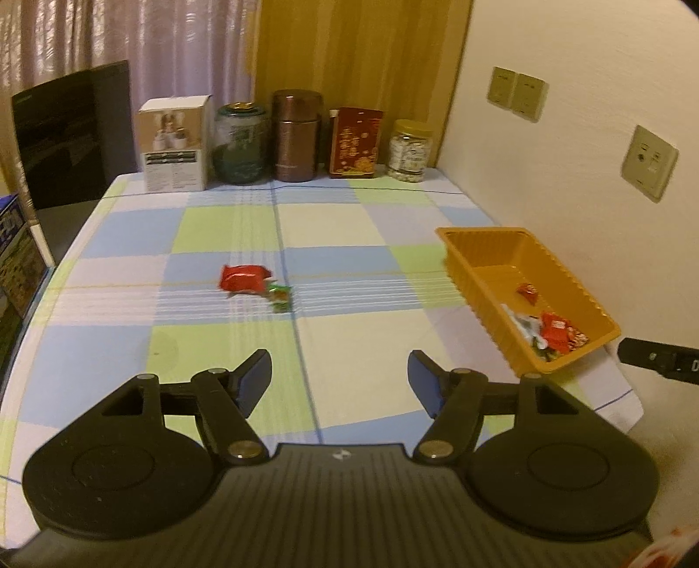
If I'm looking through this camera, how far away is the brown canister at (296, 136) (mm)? Its depth is about 627 millimeters.
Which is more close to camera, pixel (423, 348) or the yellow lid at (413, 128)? Pixel (423, 348), it seems.
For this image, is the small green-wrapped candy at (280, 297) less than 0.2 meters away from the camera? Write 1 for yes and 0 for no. 0
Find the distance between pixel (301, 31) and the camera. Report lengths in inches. 21.9 inches from the camera.
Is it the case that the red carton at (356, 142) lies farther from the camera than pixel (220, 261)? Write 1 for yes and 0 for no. 1
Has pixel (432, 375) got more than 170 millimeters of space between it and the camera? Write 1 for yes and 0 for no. 0
